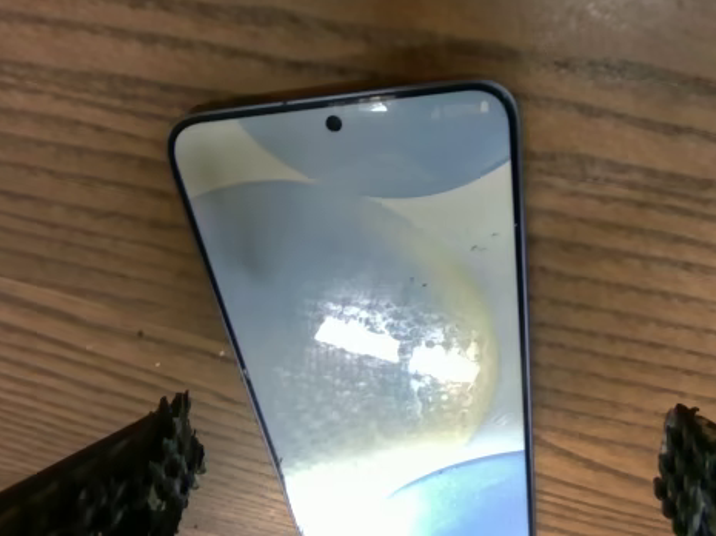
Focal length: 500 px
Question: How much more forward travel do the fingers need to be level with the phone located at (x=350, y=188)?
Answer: 35 millimetres

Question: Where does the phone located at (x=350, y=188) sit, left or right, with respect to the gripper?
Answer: Left

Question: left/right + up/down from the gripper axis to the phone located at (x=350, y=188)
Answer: Left 17 millimetres / up 38 millimetres

